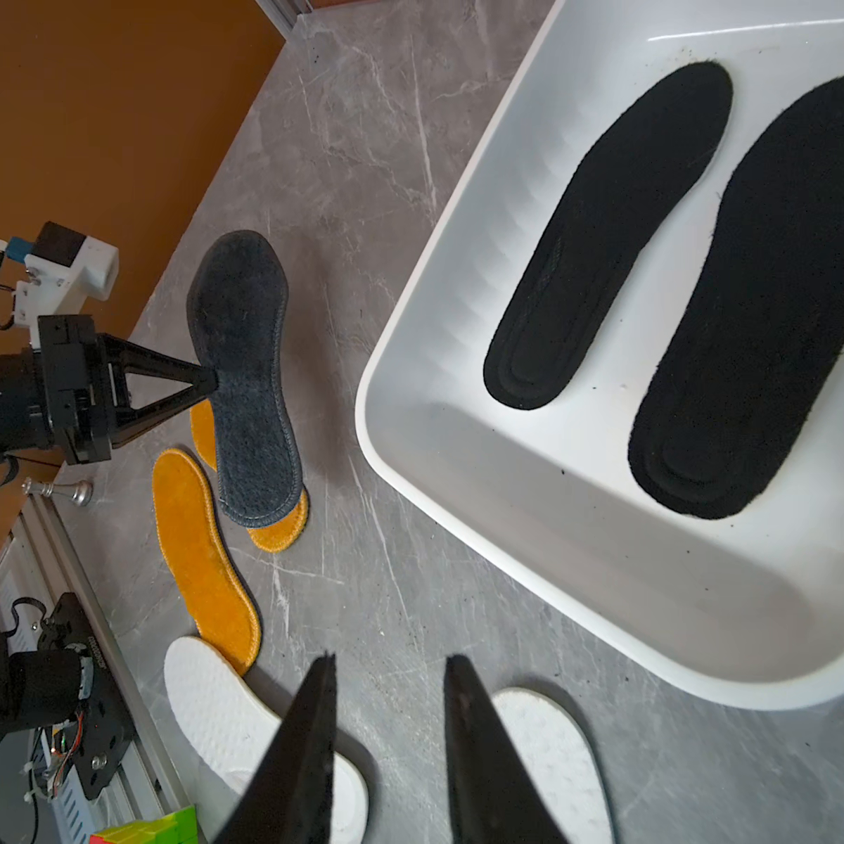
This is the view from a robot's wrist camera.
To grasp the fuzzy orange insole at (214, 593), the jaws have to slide left.
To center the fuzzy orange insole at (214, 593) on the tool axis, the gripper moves 6.1 inches left and 8.8 inches down.
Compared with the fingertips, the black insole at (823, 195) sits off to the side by 8.7 inches right.
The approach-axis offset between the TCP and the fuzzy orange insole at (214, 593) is 9.3 inches.
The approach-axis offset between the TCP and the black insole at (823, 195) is 8.1 inches.
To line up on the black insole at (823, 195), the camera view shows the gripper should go up.
